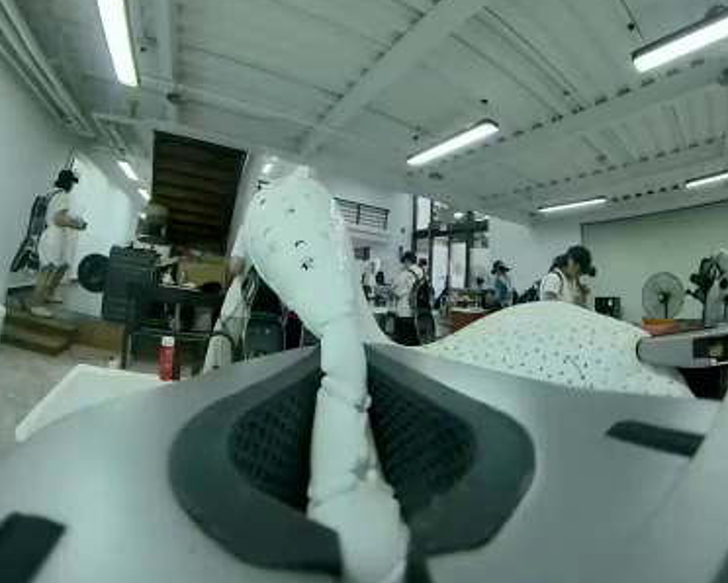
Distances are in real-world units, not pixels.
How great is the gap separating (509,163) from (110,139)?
5418 millimetres

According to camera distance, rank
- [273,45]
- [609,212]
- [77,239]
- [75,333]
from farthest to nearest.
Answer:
1. [609,212]
2. [77,239]
3. [75,333]
4. [273,45]

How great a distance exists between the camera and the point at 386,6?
1261mm

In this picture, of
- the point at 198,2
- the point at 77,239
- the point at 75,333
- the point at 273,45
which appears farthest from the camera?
the point at 77,239

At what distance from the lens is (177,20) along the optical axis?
4.025 ft

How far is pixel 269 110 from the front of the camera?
2.232 metres

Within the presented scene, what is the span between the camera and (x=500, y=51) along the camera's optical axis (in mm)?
1566

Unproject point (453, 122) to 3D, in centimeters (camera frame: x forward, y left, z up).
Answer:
(266.3, -97.3, 169.6)

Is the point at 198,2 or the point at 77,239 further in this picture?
the point at 77,239

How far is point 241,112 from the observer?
262.1cm

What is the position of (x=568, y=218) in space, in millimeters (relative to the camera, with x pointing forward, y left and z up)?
(5086, -4000, 1190)

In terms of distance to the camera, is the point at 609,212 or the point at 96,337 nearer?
the point at 96,337

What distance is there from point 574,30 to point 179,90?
3219mm

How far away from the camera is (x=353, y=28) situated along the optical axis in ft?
4.800

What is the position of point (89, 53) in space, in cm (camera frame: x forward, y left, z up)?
(138.3, 249.3, 193.9)

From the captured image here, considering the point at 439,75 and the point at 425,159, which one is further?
the point at 425,159

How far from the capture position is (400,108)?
249.2 centimetres

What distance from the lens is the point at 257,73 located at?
197.1cm

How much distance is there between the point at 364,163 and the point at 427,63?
6.842 ft

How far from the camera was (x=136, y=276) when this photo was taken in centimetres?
267.2

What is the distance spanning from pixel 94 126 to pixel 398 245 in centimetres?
491.5

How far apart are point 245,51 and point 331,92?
88.6cm

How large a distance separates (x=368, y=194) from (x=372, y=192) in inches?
3.29
